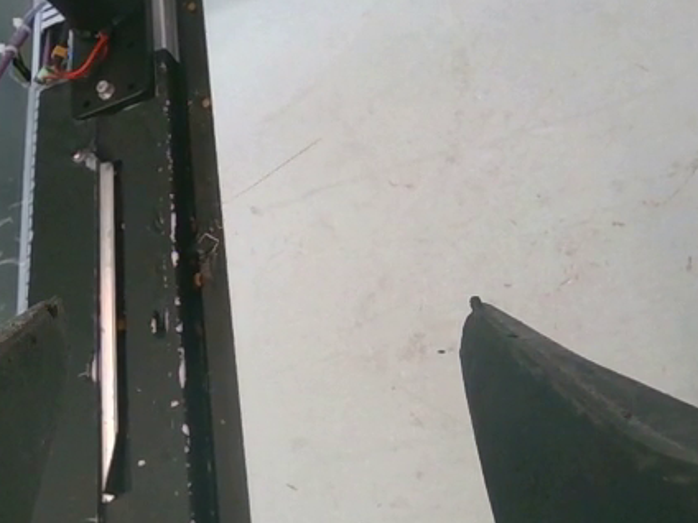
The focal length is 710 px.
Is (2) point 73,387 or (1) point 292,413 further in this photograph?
(2) point 73,387

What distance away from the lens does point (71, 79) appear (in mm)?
531

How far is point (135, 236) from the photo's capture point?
0.469m

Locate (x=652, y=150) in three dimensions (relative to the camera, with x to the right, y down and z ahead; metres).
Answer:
(0.156, -0.058, 0.384)

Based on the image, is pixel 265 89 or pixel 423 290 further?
pixel 265 89

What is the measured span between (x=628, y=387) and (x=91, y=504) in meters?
0.376

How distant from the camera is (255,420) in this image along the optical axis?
0.399 meters

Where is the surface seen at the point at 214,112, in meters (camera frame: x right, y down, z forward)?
(-0.095, -0.105, 0.489)

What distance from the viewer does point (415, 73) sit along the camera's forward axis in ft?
1.465

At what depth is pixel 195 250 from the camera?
18.01 inches

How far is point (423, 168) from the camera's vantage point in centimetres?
42.2

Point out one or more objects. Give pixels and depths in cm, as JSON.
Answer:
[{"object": "black rail", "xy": [142, 255], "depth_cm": 46.1}]

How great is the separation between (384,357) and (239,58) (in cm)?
24.6

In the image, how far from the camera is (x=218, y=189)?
47.1cm

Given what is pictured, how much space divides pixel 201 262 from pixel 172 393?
87 mm

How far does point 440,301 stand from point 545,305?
5.3cm

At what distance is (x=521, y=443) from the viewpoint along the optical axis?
0.392ft

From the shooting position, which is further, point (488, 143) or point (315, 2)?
point (315, 2)
